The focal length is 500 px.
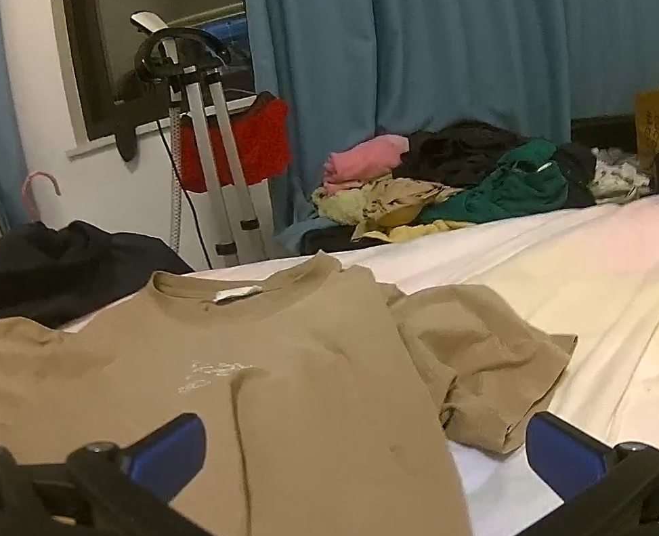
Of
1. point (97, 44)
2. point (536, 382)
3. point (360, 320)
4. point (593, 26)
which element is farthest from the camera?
point (97, 44)

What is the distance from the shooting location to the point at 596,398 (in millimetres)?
296

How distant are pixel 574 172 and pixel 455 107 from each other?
1.730 feet

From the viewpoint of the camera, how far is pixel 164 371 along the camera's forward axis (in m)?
0.435

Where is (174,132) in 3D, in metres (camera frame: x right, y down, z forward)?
(-0.382, -0.334, 1.170)

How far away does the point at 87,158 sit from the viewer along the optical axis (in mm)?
1744

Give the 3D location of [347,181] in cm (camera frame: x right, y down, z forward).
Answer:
(4.9, -23.9, 138.9)

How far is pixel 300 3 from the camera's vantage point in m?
1.395

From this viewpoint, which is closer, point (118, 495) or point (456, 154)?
point (118, 495)

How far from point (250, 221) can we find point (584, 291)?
3.396 feet

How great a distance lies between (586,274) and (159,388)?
0.409 m

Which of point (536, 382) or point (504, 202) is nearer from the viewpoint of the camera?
point (536, 382)

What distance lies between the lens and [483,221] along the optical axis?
1114 mm

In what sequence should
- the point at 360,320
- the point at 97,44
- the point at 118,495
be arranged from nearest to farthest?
the point at 118,495 < the point at 360,320 < the point at 97,44

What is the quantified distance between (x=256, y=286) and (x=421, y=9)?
4.072ft

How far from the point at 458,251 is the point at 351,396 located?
0.272 m

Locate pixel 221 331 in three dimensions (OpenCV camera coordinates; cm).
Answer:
(-10.5, 6.0, 47.8)

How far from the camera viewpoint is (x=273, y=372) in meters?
0.387

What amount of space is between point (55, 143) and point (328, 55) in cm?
111.6

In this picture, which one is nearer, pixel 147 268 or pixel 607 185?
pixel 147 268

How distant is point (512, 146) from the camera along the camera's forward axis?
125.4 centimetres

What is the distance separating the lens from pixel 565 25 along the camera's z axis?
1.390 metres

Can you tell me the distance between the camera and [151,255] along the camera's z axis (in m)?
0.682
